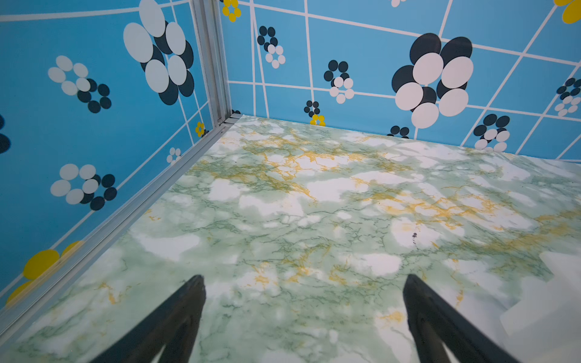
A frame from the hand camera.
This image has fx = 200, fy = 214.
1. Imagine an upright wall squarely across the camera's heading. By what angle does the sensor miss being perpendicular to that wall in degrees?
approximately 50 degrees
